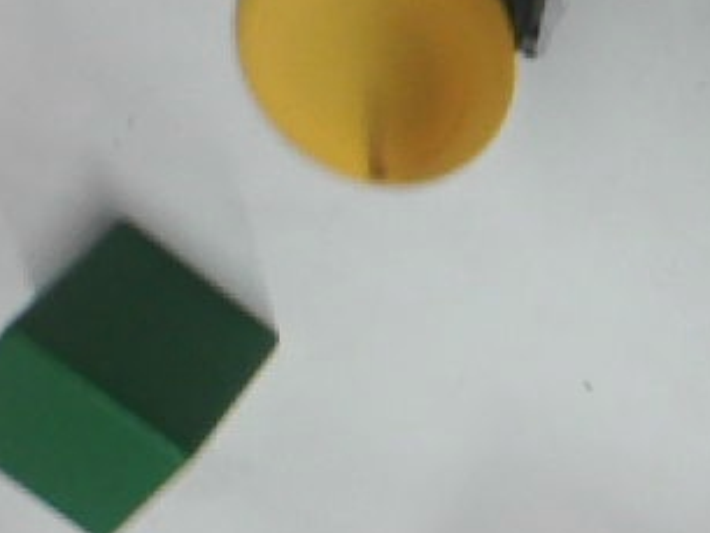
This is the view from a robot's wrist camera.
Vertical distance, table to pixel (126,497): 46 mm
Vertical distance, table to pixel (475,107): 72 mm
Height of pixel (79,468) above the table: 47 mm
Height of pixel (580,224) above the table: 0 mm
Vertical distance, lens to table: 199 mm
